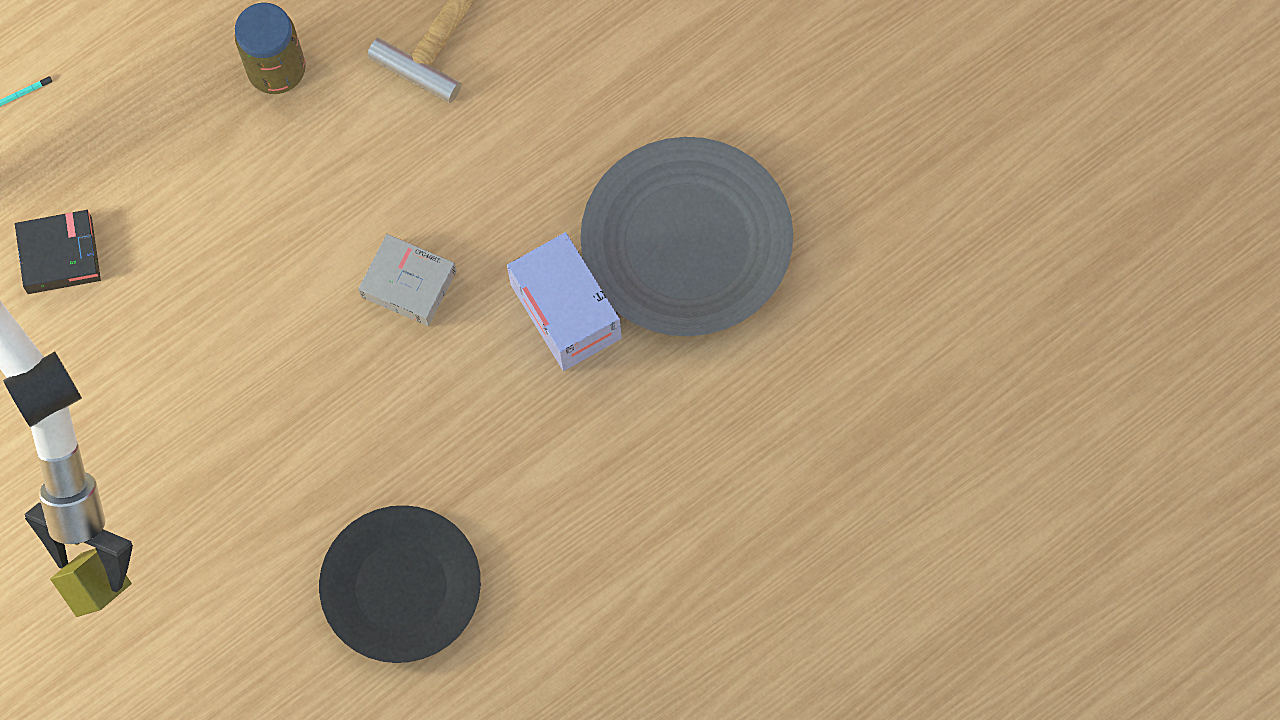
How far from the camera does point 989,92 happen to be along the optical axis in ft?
11.972

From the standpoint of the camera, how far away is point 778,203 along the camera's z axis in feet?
11.787

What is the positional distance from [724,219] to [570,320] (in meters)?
0.228

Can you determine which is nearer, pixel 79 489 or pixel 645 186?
pixel 79 489

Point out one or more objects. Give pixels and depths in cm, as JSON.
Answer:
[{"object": "box", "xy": [564, 301], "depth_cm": 351.3}]

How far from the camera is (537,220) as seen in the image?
3.616 metres

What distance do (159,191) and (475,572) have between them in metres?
0.581

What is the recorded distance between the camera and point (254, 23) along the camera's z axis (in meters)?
3.576

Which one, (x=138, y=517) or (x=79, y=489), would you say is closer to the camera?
(x=79, y=489)

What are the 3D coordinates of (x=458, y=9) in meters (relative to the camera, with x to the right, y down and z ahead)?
(-0.207, -0.400, 3.674)

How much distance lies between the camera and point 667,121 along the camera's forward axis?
3.649 meters

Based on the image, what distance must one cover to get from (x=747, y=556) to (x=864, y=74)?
1.908 feet

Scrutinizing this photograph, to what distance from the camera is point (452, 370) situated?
3563 mm

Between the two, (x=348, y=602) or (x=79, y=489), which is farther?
(x=348, y=602)

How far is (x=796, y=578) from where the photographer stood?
3.478 m

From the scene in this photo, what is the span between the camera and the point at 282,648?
3.470 metres

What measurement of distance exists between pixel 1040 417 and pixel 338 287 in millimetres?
792

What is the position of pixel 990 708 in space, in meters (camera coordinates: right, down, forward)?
(0.373, 0.371, 3.428)
